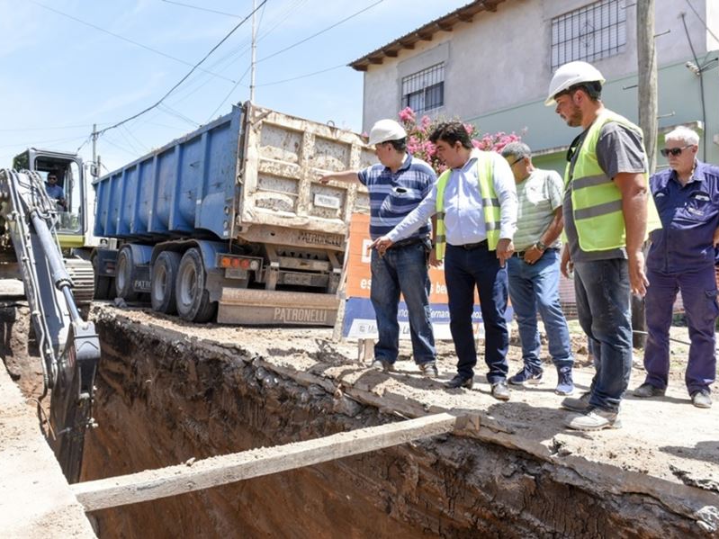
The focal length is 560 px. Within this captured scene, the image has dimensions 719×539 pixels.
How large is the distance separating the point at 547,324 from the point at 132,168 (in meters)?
8.18

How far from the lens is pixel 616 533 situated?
2.22 metres

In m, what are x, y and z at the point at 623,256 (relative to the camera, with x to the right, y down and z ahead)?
(1.21, -0.06, 2.56)

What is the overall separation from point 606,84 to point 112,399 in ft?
33.6

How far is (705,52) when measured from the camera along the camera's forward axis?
934 centimetres

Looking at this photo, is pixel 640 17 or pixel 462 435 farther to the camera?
pixel 640 17

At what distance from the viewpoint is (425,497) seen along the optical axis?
3035mm

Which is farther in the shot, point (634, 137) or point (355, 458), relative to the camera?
point (355, 458)

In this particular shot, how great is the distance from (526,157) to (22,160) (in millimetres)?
7539

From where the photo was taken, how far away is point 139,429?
21.8 feet

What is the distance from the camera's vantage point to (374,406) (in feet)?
11.2

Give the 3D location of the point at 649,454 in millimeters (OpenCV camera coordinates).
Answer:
(1187, 759, 2290)

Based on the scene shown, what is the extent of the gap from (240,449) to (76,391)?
4.99ft

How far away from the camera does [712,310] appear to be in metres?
3.33

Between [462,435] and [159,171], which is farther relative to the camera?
[159,171]

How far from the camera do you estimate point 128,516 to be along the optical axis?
23.5ft

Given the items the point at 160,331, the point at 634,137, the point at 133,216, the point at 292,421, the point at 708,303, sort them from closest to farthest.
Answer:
the point at 634,137, the point at 708,303, the point at 292,421, the point at 160,331, the point at 133,216

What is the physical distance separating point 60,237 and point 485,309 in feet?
23.3

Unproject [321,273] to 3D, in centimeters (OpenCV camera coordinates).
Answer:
(-50, 6, 731)

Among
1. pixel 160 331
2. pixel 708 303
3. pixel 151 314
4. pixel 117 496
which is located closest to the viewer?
pixel 117 496

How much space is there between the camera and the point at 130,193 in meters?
9.73

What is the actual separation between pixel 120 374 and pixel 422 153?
580cm

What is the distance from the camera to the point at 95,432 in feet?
27.2
